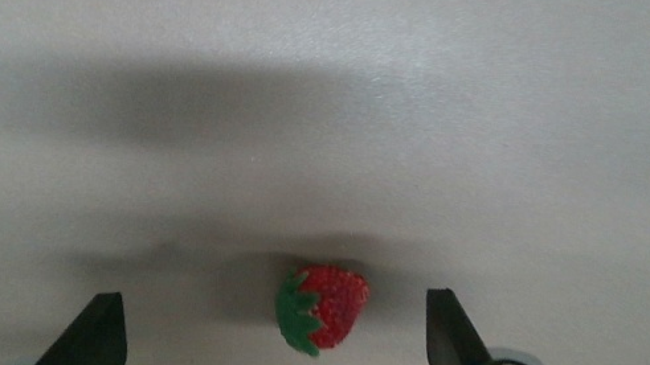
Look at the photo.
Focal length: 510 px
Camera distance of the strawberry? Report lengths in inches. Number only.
7.3
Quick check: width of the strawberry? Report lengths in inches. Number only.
1.2
